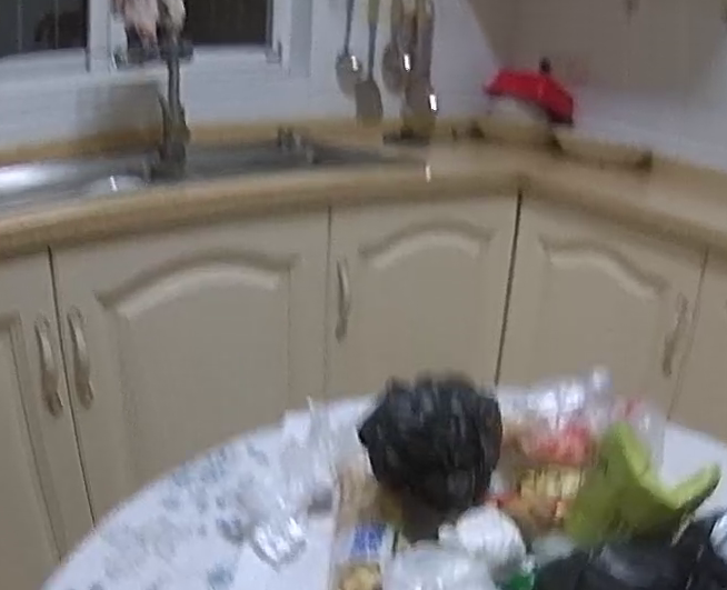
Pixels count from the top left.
Prompt: How far does pixel (550, 271) lie from the point of view of this shot? A rough figure will do. Answer in a sentence.
Response: Its depth is about 4 feet.

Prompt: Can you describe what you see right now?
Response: I see a slightly blurry kitchen with cupboards, a sink and hanging utensils, and a round table in front piled with bags and assorted items.

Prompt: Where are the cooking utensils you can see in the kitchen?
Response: Hanging on the wall above the counter

Prompt: camera to pixel (545, 255) distance pls
A rough figure will do. Answer in a sentence.
Response: I'd say 4 feet.

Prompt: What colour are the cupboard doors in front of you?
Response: The cupboard doors are cream.

Prompt: closer one? pixel (288, 278) / the spot seen at (627, 492)
Answer in a sentence.
Response: The spot seen at (627, 492) is closest.

Prompt: If I'm looking through this camera, how far away is pixel (609, 297)? A rough figure will do. Answer in a sentence.
Response: The camera is 4 feet from pixel (609, 297).

